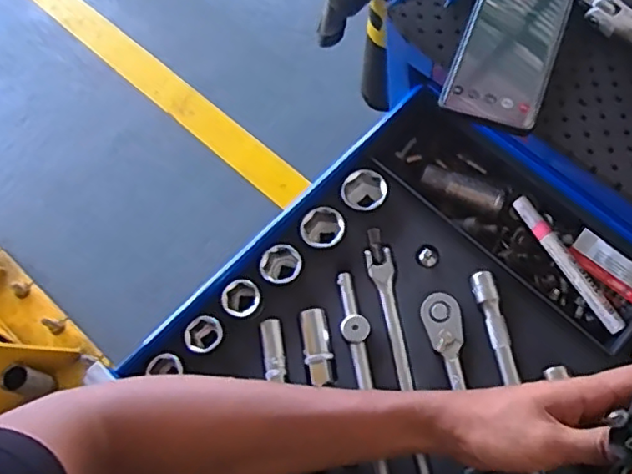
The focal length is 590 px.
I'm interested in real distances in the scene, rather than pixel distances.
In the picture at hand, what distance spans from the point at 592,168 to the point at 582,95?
0.217 feet

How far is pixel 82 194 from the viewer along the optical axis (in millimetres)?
1547

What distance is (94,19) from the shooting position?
1.733m

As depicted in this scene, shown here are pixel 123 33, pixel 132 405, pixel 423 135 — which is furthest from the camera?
pixel 123 33

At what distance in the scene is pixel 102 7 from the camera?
5.870 feet

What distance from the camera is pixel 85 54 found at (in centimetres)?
169.0

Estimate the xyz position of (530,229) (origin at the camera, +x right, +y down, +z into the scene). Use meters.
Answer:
(0.191, -0.007, 0.504)

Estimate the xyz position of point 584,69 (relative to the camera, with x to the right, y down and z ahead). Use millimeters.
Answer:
(222, -138, 466)

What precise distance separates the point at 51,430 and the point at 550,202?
1.406 feet

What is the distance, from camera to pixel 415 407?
1.304ft

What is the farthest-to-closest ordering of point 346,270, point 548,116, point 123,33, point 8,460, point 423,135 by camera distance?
point 123,33, point 423,135, point 346,270, point 548,116, point 8,460

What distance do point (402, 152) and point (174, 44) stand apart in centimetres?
139.3

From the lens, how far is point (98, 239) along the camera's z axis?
150.0cm

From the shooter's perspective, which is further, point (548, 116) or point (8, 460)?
point (548, 116)

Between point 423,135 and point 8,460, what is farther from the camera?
point 423,135

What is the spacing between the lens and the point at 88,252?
4.876 ft

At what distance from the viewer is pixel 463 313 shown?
484 millimetres

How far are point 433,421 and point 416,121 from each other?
0.299 meters

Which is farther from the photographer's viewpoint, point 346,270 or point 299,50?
point 299,50

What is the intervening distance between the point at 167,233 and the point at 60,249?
24.7 centimetres

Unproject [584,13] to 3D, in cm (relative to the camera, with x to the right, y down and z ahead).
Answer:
(22.6, -18.7, 47.5)

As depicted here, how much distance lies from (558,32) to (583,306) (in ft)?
0.760

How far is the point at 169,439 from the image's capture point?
15.12 inches
